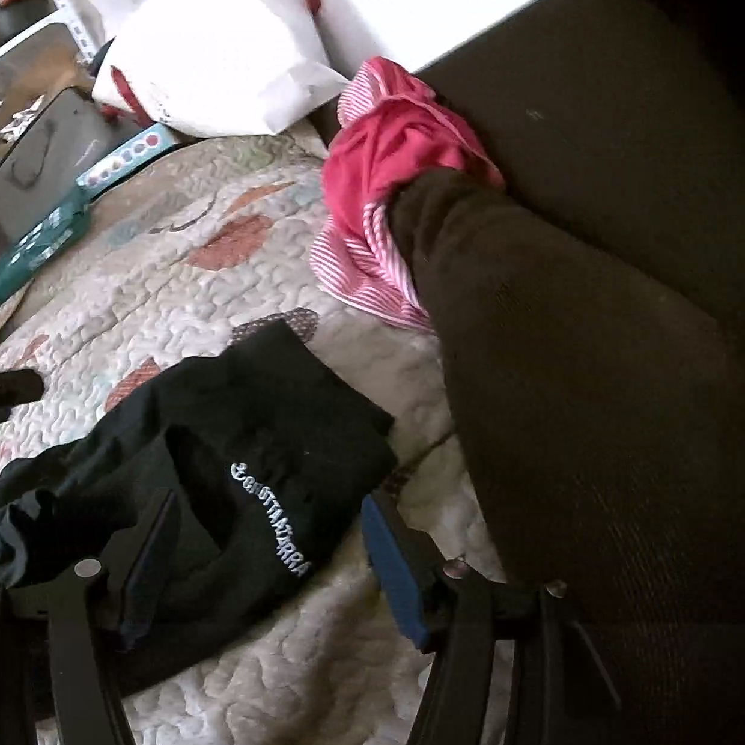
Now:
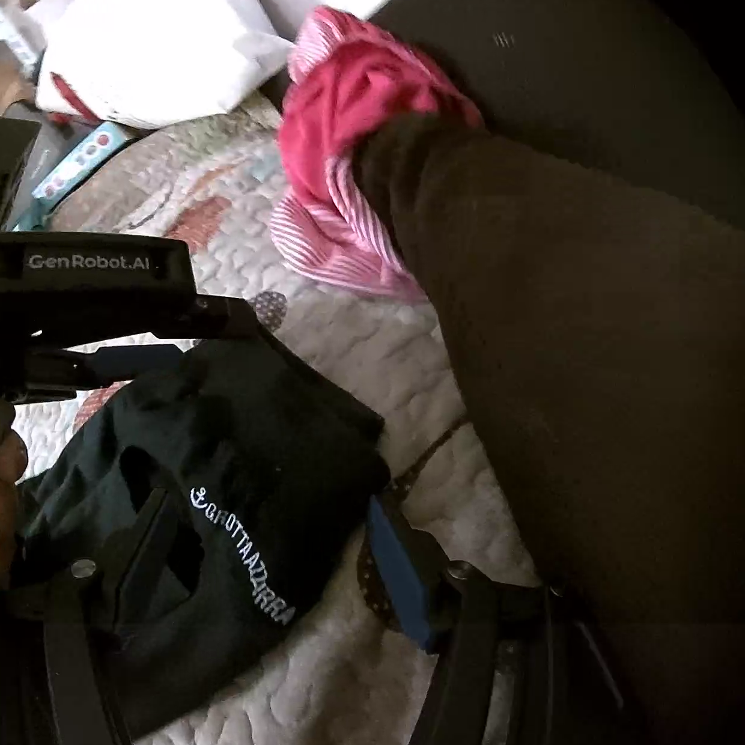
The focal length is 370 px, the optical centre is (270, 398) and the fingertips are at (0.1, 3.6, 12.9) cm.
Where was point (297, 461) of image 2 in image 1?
[321, 449]
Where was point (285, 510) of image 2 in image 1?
[310, 487]
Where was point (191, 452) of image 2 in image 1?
[233, 434]
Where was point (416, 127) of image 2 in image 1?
[442, 186]
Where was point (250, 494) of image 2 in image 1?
[281, 472]
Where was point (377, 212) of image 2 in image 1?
[403, 256]
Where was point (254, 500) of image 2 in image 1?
[284, 477]
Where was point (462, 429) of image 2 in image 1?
[453, 437]
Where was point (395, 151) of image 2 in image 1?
[423, 205]
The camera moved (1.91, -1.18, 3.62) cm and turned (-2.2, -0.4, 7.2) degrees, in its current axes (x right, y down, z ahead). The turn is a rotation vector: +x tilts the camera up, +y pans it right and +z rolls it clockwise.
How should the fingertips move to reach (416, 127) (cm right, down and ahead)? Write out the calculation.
In image 1: (442, 186)
Lens distortion: too large to triangulate
Depth by eye ≈ 14.6 cm
Right of the camera ≈ 7.8 cm
Down from the camera ≈ -14.4 cm
Offset = (right, down, depth) - fingertips = (7.8, -14.4, 14.6) - (0.1, 3.6, 12.9) = (7.7, -18.0, 1.7) cm
Between the fingers? no
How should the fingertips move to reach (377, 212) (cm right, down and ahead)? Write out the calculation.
In image 1: (403, 256)
Lens distortion: too large to triangulate
Depth by eye ≈ 18.3 cm
Right of the camera ≈ 6.0 cm
Down from the camera ≈ -10.4 cm
Offset = (right, down, depth) - fingertips = (6.0, -10.4, 18.3) - (0.1, 3.6, 12.9) = (5.9, -14.0, 5.4) cm
Between the fingers? no
